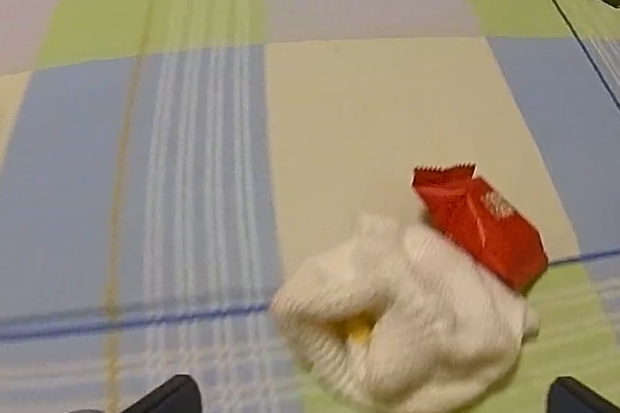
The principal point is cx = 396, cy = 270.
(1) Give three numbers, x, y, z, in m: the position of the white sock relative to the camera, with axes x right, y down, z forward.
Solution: 0.009, 0.028, 0.192
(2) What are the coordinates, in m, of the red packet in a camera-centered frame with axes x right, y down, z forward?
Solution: 0.044, -0.006, 0.246
